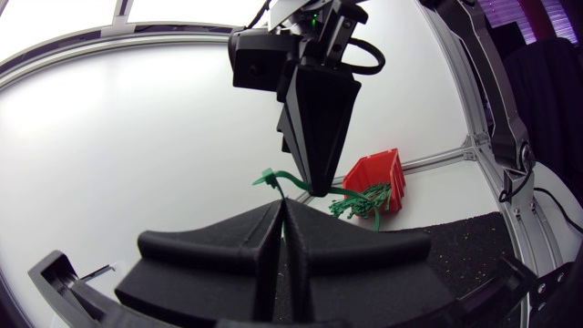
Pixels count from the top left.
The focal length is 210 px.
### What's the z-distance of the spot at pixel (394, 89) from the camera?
approx. 64.3 centimetres

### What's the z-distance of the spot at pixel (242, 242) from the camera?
approx. 4.4 centimetres

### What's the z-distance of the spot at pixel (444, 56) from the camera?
approx. 47.8 centimetres

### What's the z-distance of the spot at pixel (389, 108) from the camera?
approx. 67.6 centimetres

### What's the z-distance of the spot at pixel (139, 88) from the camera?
approx. 49.2 centimetres

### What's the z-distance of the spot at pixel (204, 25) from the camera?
approx. 66.1 centimetres

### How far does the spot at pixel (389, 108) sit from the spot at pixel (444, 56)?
approx. 29.4 centimetres

